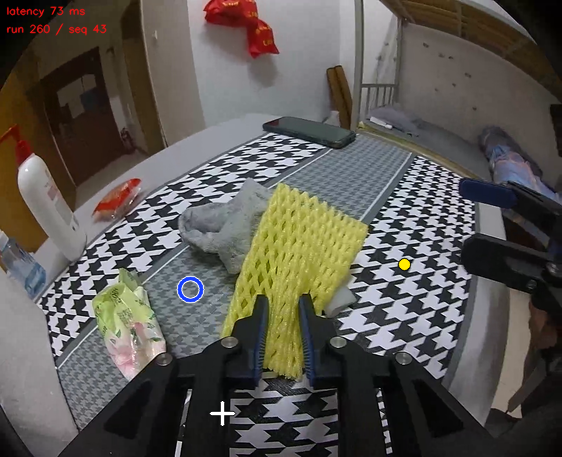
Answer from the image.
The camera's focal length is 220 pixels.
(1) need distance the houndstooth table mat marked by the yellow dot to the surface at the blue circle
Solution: 17.5 cm
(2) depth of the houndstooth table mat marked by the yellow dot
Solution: 16.1 cm
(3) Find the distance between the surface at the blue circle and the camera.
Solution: 15.6 cm
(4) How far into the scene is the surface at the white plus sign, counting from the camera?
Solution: 4.6 cm
